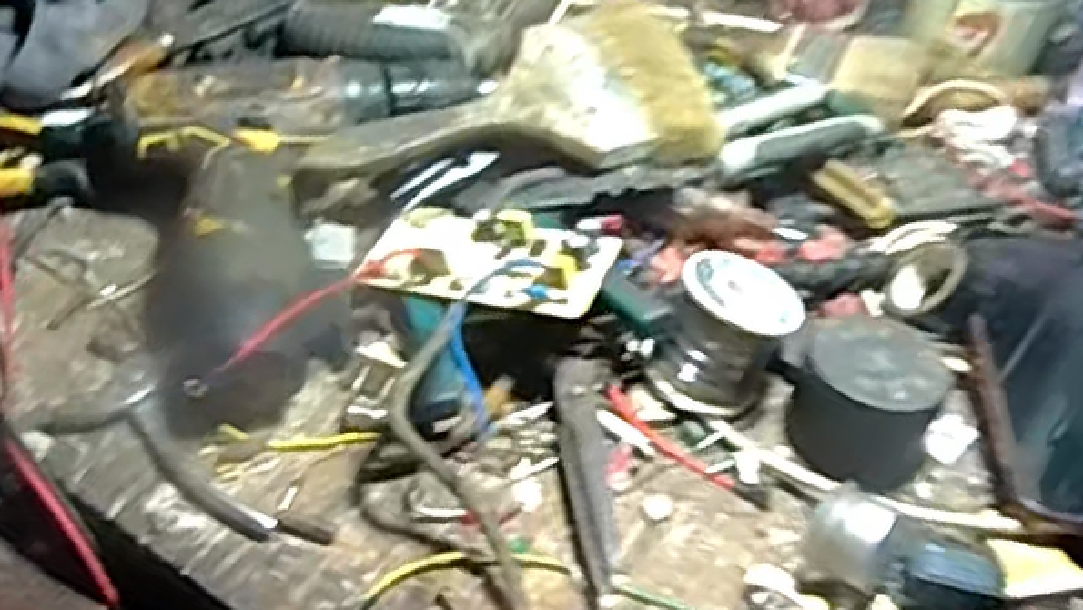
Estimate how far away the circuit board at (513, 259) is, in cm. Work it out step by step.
Opposite edges: (376, 239), (607, 275)
True span ≈ 10.4 cm
Span in pixels = √((607 − 376)² + (275 − 239)²) = 234 px
Focal length ≈ 1140 px
Distance = focal length × true span ÷ span in pixels = 1140 × 10.4 ÷ 234 = 50.7 cm
